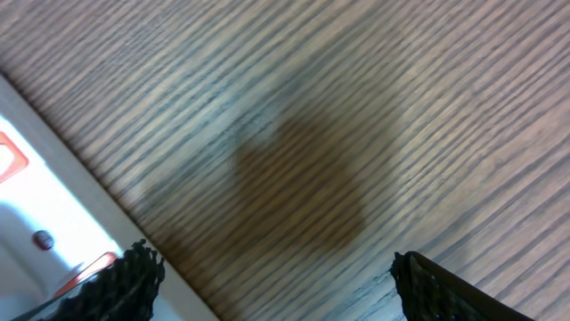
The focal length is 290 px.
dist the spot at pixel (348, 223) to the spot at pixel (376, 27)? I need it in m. about 0.080 m
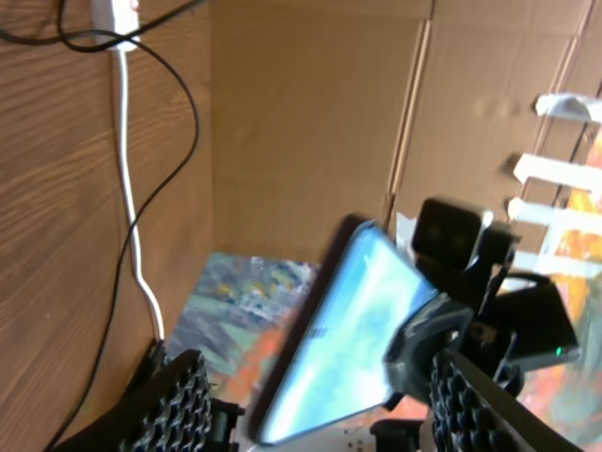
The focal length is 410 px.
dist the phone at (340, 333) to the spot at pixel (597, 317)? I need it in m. about 1.310 m
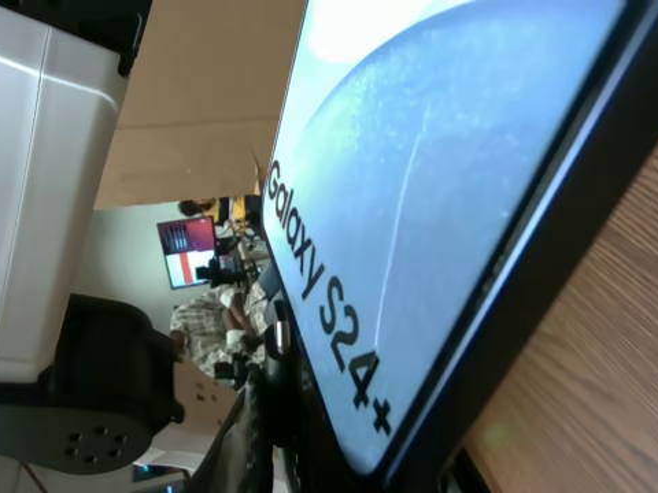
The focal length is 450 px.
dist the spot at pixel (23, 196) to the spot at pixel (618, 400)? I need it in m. about 0.331 m
